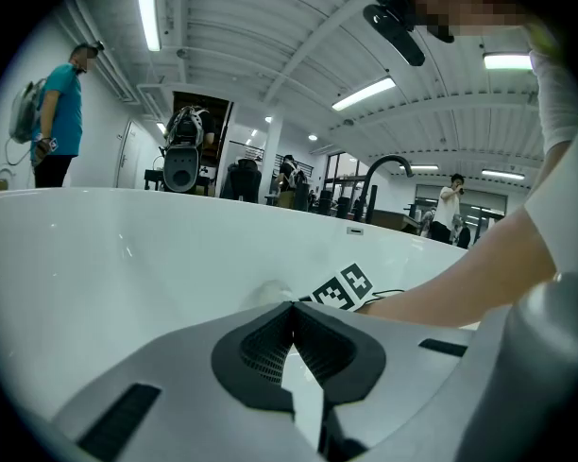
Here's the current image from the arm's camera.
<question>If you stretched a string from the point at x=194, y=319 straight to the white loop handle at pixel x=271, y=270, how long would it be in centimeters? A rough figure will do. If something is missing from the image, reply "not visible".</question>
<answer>not visible</answer>
<question>is there a faucet here</question>
<answer>Yes.</answer>
<question>In three-dimensional space, how far apart are the point at x=349, y=299 and the point at x=416, y=270 in centimeters? A rough figure will do.</question>
<answer>96</answer>
